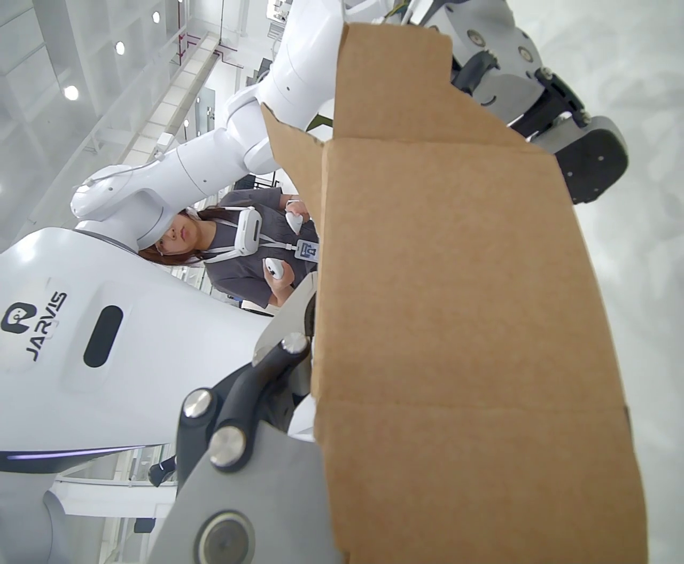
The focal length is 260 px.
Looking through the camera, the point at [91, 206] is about 38.2 cm away.
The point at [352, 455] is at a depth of 4.9 cm.
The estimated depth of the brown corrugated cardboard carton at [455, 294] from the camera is 6.3 cm.
